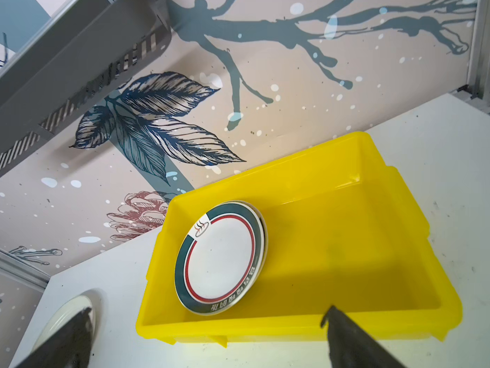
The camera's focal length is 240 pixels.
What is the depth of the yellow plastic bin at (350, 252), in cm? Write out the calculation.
Actual span ≈ 37.1 cm
Edges: (156, 241), (427, 235)
Span in pixels = sqrt((427 - 156)^2 + (241 - 235)^2) = 271 px
Depth = focal length * actual span / span in pixels = 240 * 37.1 / 271 = 32.9 cm
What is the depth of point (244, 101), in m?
0.453
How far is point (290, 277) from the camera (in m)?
0.363
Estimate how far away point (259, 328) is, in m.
0.255
